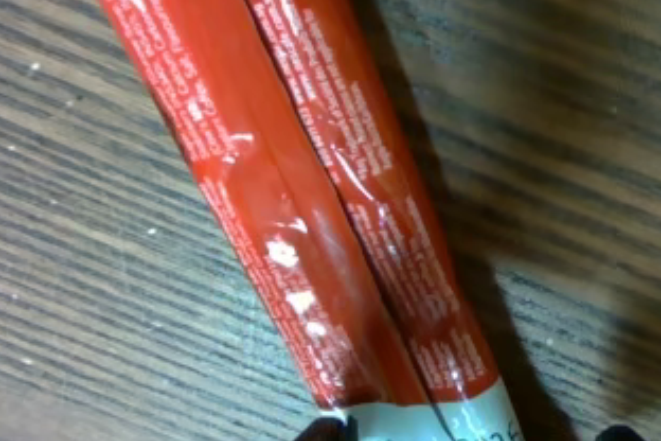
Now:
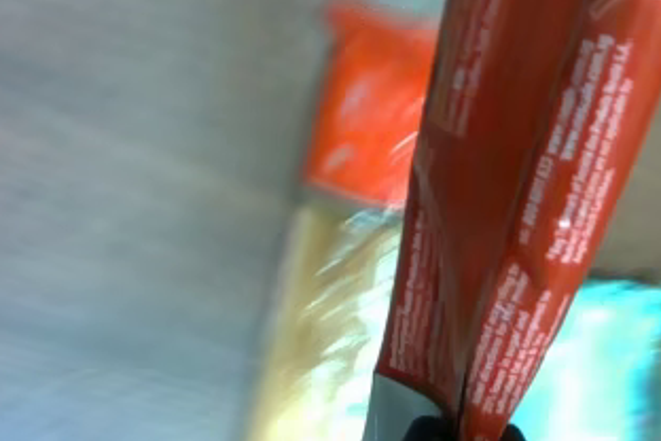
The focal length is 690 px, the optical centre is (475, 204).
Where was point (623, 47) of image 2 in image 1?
moved
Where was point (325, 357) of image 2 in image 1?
out of view
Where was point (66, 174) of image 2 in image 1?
out of view
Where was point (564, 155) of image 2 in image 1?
moved
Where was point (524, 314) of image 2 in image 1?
moved
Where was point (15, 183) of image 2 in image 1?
out of view
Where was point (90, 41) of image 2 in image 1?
out of view
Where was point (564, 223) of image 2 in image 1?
moved
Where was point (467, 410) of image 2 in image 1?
on the gripper
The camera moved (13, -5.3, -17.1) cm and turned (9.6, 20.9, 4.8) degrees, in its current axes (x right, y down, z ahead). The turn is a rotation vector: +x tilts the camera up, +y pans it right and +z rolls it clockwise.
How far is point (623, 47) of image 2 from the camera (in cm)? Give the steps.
Same point in image 1: it moved, so can't triangulate
Depth by eye ≈ 6.7 cm
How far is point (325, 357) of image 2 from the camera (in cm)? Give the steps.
Same point in image 1: out of view, so can't triangulate
Depth by eye ≈ 24.7 cm
